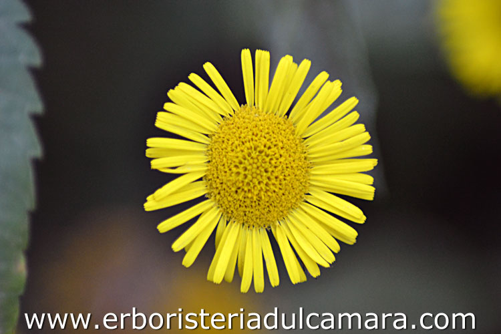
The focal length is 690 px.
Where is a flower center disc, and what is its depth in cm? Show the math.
Location: (256, 167)
Opposite edges: (251, 107), (262, 226)
Size in the image = sqrt((262 - 251)^2 + (226 - 107)^2) = 120 px
True size ≈ 1.3 cm
Distance = focal length * true size / size in the image = 690 * 1.3 / 120 = 7.5 cm
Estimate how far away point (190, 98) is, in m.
0.07
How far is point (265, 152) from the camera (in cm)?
7.4
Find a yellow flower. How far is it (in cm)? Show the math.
Location: (262, 171)
Opposite edges: (208, 63), (312, 275)
Size in the image = sqrt((312 - 208)^2 + (275 - 63)^2) = 236 px
True size ≈ 2.6 cm
Distance = focal length * true size / size in the image = 690 * 2.6 / 236 = 7.6 cm
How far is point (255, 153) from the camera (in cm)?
7.4
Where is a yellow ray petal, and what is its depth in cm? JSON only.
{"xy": [339, 145], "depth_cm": 7.5}
